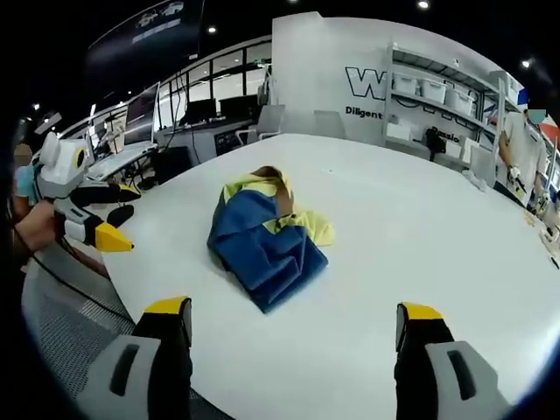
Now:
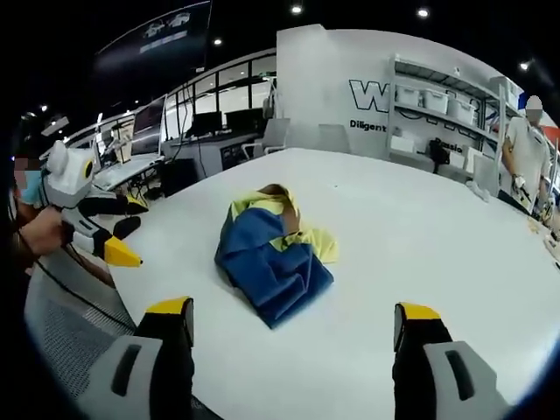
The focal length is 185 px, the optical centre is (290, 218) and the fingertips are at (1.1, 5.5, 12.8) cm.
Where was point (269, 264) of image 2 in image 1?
[261, 246]
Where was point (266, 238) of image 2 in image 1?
[259, 220]
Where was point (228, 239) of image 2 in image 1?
[221, 222]
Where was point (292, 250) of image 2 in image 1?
[285, 232]
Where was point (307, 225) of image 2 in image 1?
[301, 207]
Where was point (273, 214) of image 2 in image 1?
[266, 196]
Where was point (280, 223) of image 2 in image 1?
[273, 205]
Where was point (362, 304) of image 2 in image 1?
[358, 289]
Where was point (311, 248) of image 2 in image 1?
[305, 230]
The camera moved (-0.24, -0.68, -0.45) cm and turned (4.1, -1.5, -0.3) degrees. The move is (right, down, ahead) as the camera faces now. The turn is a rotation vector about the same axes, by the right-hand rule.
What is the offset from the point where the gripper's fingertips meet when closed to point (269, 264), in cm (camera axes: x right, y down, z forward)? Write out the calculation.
In image 1: (261, 246)
Lens distortion: small
With the camera's turn undone = (261, 246) rotated by (-4.1, 1.5, 0.3) degrees = (265, 259)
Shift in y = 259 - 264 = -5 px, too small to triangulate
Depth by eye ≈ 23.5 cm
Right of the camera ≈ -2.8 cm
Down from the camera ≈ 6.0 cm
Offset = (right, down, depth) - fingertips = (-2.8, 6.0, 23.5) - (1.1, 5.5, 12.8) = (-3.9, 0.5, 10.7) cm
Between the fingers? no
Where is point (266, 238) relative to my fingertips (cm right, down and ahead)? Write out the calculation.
In image 1: (259, 220)
Lens distortion: small
With the camera's turn undone = (259, 220) rotated by (-4.1, 1.5, 0.3) degrees = (264, 233)
Shift in y = 233 - 238 = -5 px, too small to triangulate
Depth by eye ≈ 25.1 cm
Right of the camera = (x - centre x) × depth / focal length = (266 - 290) × 25.1 / 185 = -3.3 cm
Down from the camera = (y - centre y) × depth / focal length = (238 - 218) × 25.1 / 185 = 2.7 cm
Offset = (right, down, depth) - fingertips = (-3.3, 2.7, 25.1) - (1.1, 5.5, 12.8) = (-4.4, -2.8, 12.3) cm
Between the fingers? no
